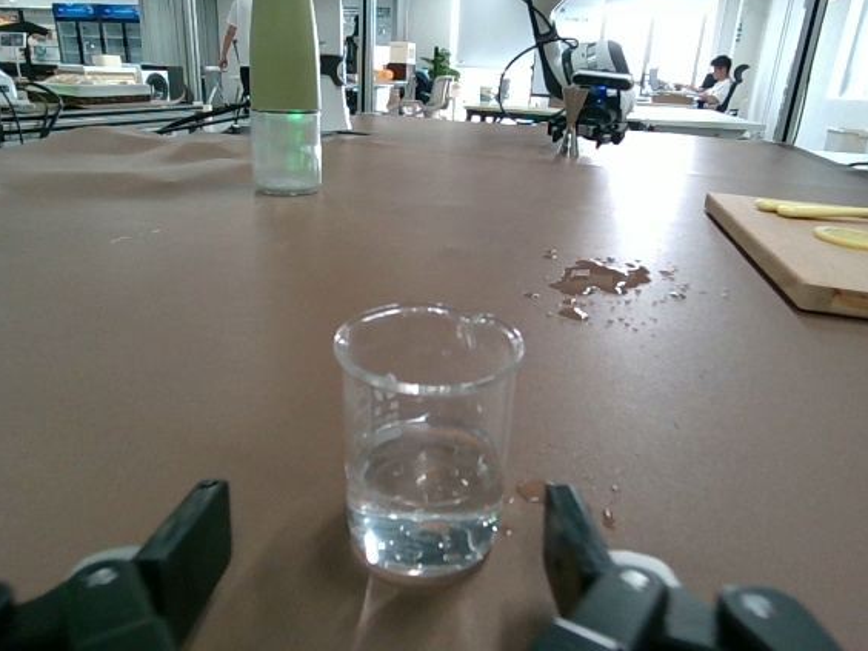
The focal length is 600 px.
up/down in my cam frame to face the cup seen at <430, 370>
Answer in a sentence. Head up to aim at the cup seen at <430, 370>.
If I wanted my jaws lined up with the cup seen at <430, 370>, how far would I slide sideways? Tell me briefly. Looks like 1.0 centimeters to the right.
Moving forward 1 centimeter along where it's aimed, does the hand stay short of the small spill seen at <531, 490>? yes
How much lateral travel brings the tool tip in line with the small spill seen at <531, 490>? Tell me briefly. Maybe 4.3 centimeters to the right.
